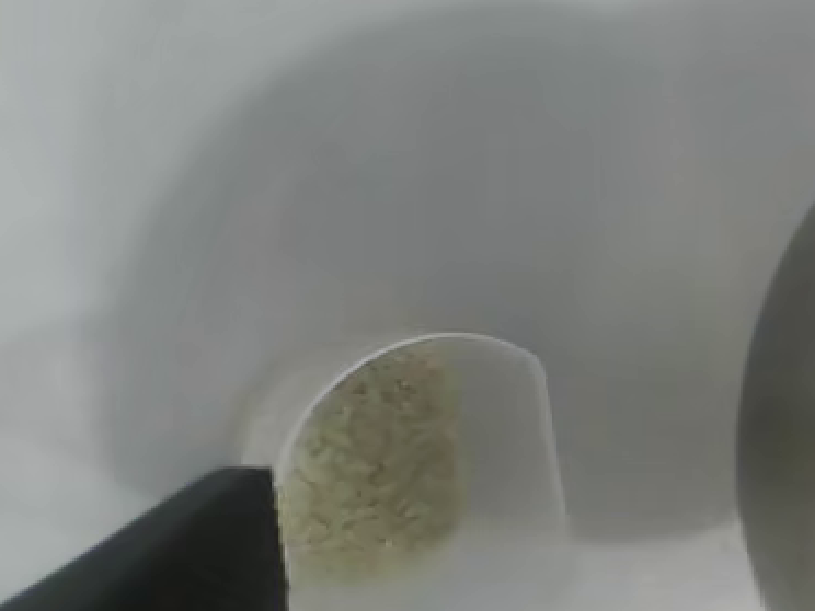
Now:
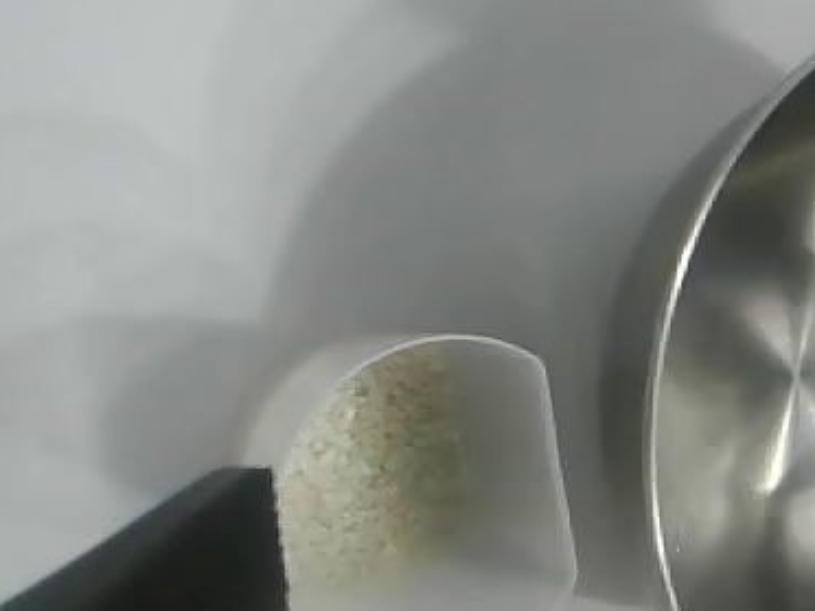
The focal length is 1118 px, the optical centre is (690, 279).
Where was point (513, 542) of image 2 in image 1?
[512, 537]
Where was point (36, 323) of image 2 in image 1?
[34, 323]
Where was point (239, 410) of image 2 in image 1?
[238, 408]
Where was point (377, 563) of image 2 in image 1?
[377, 560]
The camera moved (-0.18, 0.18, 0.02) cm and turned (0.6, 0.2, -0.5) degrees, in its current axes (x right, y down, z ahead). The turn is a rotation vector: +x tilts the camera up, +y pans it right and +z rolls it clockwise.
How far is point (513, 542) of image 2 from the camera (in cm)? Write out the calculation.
Same point in image 1: (512, 537)
Lens distortion: small
Corrected for the turn = (512, 537) rotated by (-0.6, -0.2, 0.5) degrees = (505, 548)
Disparity in x = 505 - 513 = -8 px, too small to triangulate
Depth by eye: about 30.9 cm
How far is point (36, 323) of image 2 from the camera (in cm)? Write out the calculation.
Same point in image 1: (34, 323)
Lens distortion: small
Corrected for the turn = (34, 323) rotated by (-0.6, -0.2, 0.5) degrees = (28, 329)
Disparity in x = 28 - 36 = -8 px, too small to triangulate
Depth by eye: about 27.9 cm
